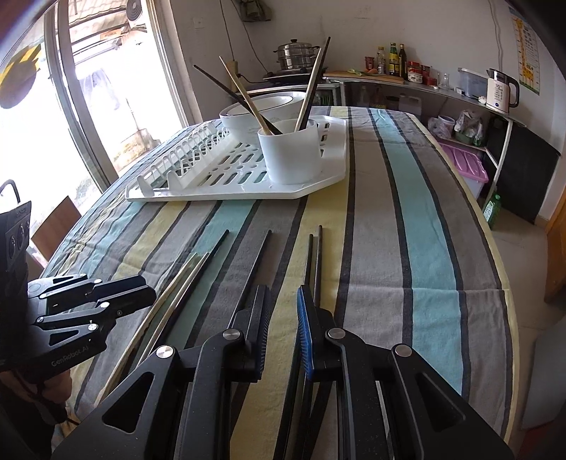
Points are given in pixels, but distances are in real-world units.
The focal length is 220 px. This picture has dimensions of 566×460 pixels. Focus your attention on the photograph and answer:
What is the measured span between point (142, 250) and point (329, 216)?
0.729 feet

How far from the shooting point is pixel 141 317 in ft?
0.534

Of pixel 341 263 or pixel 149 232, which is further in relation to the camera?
pixel 149 232

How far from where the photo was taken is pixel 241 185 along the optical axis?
0.867 ft

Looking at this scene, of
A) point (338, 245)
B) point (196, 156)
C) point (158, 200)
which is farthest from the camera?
point (196, 156)

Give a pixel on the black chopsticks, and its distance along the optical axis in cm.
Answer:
(319, 263), 17.6 cm

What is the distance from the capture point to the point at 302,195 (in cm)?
22.0

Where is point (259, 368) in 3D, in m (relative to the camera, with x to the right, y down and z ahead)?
(-0.008, 0.046, 0.066)

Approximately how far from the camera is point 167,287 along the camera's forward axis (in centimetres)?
18.0

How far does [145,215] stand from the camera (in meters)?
0.282

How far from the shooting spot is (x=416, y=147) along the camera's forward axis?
29.6cm

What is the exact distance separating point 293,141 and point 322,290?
14.6cm

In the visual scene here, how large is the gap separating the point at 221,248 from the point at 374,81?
44.63 inches

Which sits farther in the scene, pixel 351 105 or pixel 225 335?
pixel 351 105

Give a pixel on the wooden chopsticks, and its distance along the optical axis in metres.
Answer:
(179, 295), 0.174 metres

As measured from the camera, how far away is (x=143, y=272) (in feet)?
0.664

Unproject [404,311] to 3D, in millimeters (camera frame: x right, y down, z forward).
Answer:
(89, 54, 134)

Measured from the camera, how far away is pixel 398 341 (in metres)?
0.120

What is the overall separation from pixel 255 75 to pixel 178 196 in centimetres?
158.2
